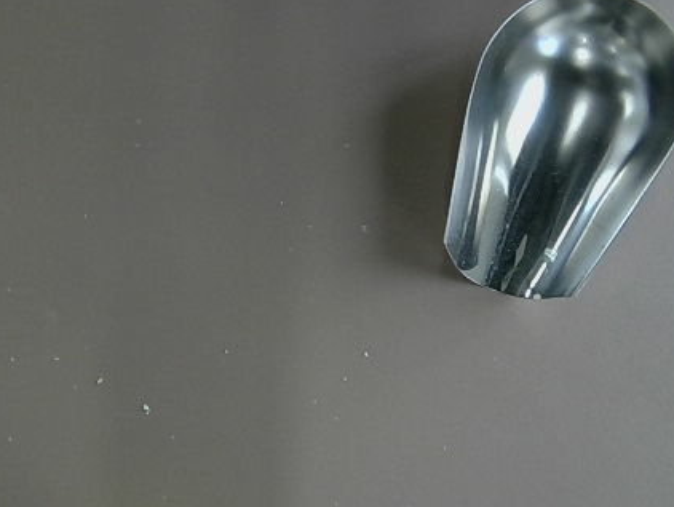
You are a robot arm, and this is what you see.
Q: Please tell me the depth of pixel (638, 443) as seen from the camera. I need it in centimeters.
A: About 36.4cm.
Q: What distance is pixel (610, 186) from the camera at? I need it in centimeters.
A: 34.1cm.
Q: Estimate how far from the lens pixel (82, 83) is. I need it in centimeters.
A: It's roughly 38.0cm from the lens.
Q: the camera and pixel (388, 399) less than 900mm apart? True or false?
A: True
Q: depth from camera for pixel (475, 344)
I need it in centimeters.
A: Roughly 36.9cm.
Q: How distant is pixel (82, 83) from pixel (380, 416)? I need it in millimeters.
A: Close to 225mm.
